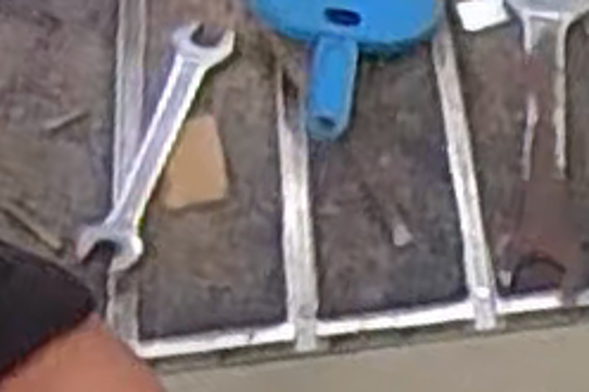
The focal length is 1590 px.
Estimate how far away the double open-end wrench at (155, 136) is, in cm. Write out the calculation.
Edge pixels: (227, 28), (113, 274)
Physical span across the line of sight ~ 16.8 cm
Span in pixels = sqrt((227 - 113)**2 + (274 - 28)**2) = 271 px
Depth = focal length * physical span / span in pixels = 1590 * 16.8 / 271 = 98.6 cm
